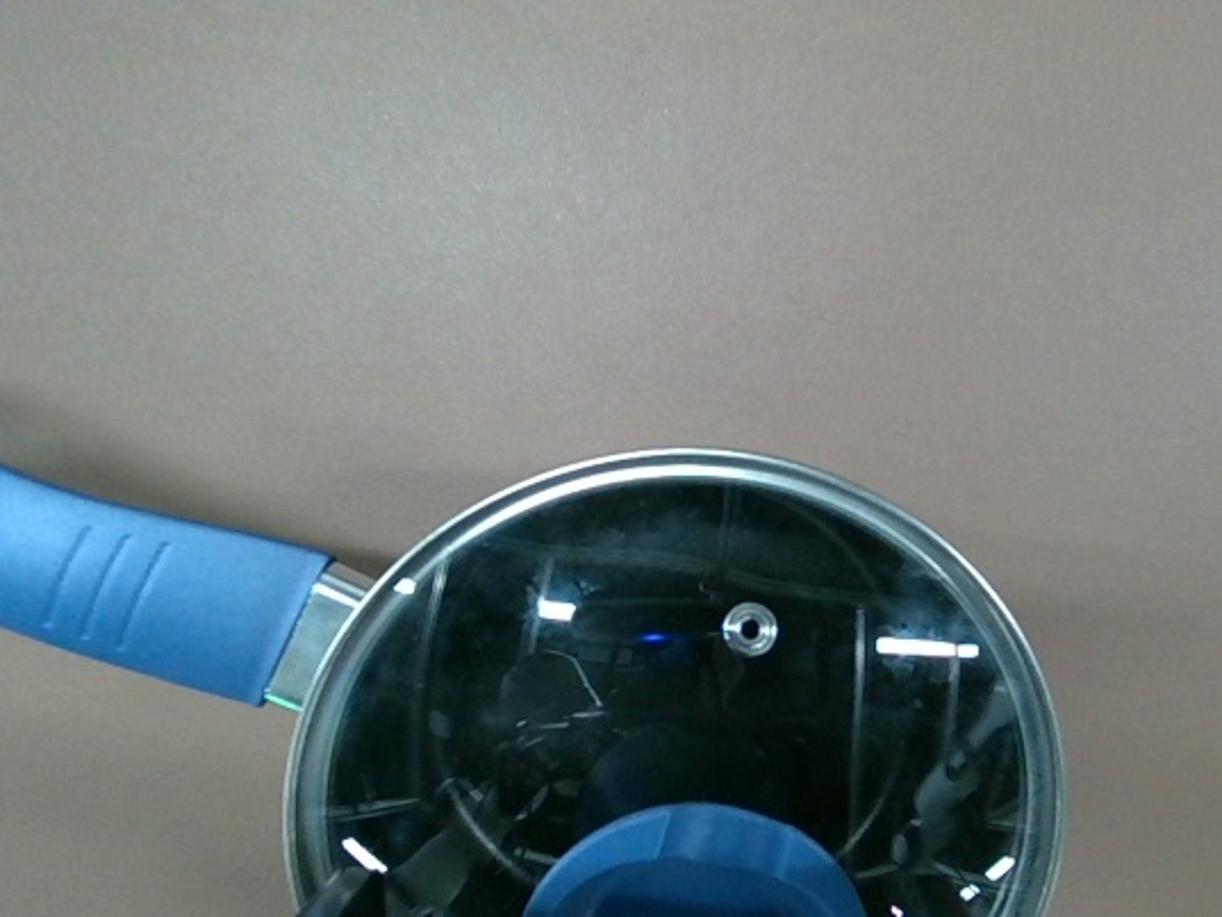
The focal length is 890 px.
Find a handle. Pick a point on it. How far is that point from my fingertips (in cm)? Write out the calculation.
Where the fingertips would meet: at (648, 889), depth ~ 16.4 cm
Handle: at (178, 601), depth ~ 18.3 cm
Forward = object depth - fingertip depth = 18.3 - 16.4 = 1.9 cm
Right of the fingertips ~ -9.9 cm
Down from the fingertips ~ -5.3 cm
Total distance = sqrt(forward**2 + right**2 + down**2) = sqrt(1.9**2 + (-9.9)**2 + (-5.3)**2) = 11.4 cm
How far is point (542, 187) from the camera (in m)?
0.250
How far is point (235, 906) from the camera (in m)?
0.281
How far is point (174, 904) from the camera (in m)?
0.279
